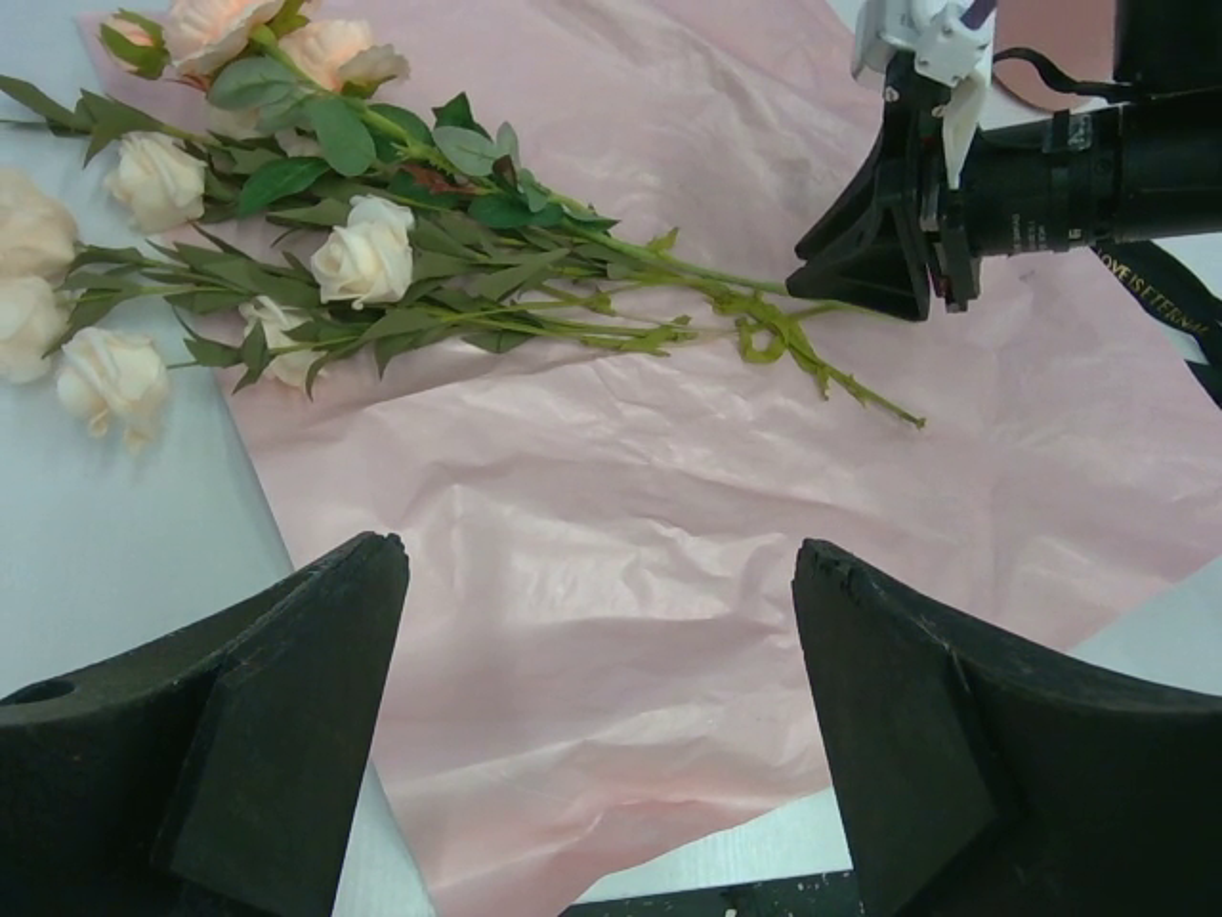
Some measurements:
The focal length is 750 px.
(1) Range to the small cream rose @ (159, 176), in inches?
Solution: 14
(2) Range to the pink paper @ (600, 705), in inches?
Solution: 13
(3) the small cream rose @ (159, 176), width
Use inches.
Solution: 2
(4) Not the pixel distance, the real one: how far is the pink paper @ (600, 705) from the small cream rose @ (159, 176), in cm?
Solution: 32
